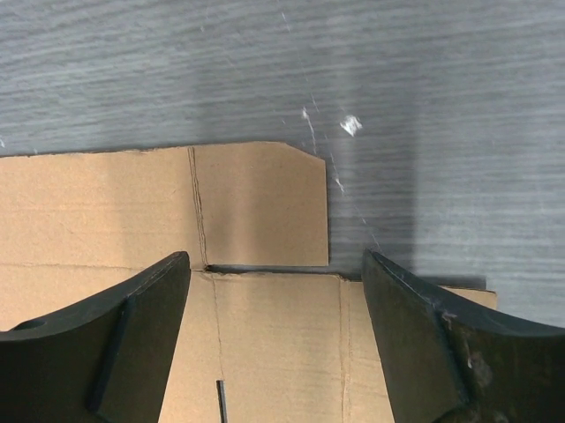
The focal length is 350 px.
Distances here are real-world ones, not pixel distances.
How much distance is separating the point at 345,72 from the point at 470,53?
45 mm

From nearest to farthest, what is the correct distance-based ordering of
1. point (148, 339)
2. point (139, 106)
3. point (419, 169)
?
point (148, 339) → point (419, 169) → point (139, 106)

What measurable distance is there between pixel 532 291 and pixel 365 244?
69 millimetres

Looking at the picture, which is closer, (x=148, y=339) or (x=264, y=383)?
(x=148, y=339)

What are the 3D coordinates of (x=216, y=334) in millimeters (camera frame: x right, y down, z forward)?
(-31, 61, 177)

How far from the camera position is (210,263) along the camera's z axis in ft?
0.553

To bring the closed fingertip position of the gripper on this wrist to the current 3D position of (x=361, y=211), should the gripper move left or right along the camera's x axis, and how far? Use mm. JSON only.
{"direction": "right", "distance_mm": 38}

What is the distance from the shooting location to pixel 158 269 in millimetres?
121

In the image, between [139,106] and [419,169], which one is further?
[139,106]

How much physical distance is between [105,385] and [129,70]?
0.436 ft

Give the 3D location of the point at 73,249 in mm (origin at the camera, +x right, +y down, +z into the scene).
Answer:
(-110, 19, 185)

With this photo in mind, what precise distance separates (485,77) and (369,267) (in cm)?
8.3

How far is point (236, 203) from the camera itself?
159mm

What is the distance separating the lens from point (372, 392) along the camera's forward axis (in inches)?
6.50

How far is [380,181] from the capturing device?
14.3cm

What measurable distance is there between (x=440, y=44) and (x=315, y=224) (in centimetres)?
8.4

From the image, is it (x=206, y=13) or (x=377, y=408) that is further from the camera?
(x=377, y=408)

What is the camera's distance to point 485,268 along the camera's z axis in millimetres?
141

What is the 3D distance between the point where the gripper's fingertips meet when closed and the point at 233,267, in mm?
27

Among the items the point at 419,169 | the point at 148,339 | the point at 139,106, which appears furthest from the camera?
the point at 139,106

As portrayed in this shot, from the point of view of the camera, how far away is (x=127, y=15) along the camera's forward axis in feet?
0.492

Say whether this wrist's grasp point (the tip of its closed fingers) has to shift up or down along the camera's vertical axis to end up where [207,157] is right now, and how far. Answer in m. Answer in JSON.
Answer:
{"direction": "up", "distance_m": 0.044}

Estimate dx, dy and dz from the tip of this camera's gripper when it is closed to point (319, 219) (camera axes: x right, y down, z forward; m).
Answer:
(0.020, -0.016, 0.003)

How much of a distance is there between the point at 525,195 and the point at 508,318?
0.252 ft

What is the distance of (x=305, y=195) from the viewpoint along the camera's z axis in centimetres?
15.1

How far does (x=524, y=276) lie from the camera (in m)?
0.139

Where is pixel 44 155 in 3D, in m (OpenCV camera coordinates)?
(-0.119, -0.031, 0.176)
